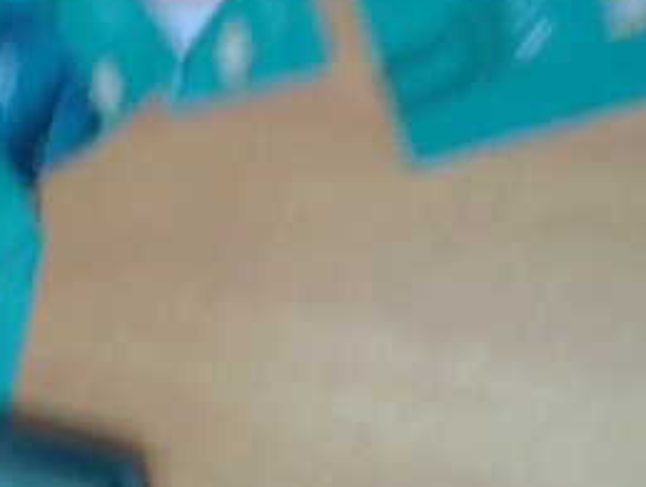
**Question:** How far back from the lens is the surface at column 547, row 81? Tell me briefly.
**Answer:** The estimated depth of the surface at column 547, row 81 from the camera is 0.207 m.

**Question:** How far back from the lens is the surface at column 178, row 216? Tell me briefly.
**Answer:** The estimated depth of the surface at column 178, row 216 from the camera is 0.267 m.

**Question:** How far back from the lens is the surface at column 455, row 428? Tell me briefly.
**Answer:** The estimated depth of the surface at column 455, row 428 from the camera is 0.243 m.

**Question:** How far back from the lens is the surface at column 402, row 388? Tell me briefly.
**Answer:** The estimated depth of the surface at column 402, row 388 from the camera is 0.247 m.

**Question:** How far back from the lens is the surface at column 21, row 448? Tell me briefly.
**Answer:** The estimated depth of the surface at column 21, row 448 from the camera is 0.311 m.

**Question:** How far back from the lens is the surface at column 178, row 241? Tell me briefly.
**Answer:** The estimated depth of the surface at column 178, row 241 from the camera is 0.269 m.

